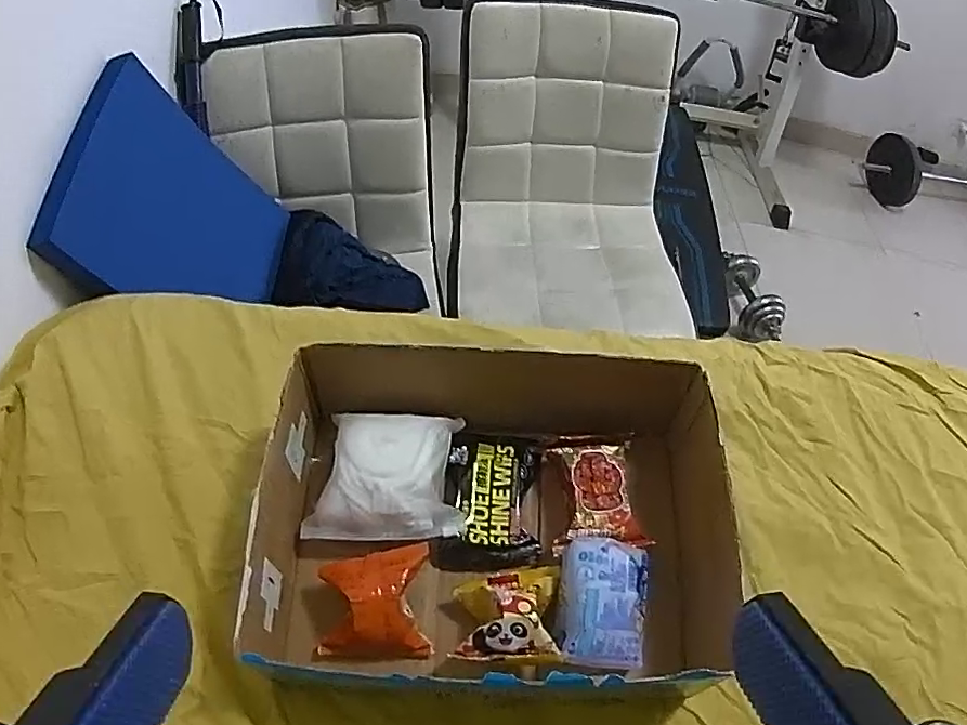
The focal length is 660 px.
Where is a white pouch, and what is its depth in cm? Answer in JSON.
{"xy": [386, 475], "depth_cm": 50.9}
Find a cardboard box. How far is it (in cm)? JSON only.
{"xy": [714, 522], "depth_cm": 46.6}
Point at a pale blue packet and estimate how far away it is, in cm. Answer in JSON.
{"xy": [603, 604], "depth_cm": 45.2}
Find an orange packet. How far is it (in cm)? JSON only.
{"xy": [371, 597], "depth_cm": 46.4}
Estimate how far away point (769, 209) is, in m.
1.95
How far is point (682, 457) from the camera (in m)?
0.54
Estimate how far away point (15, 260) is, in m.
0.58
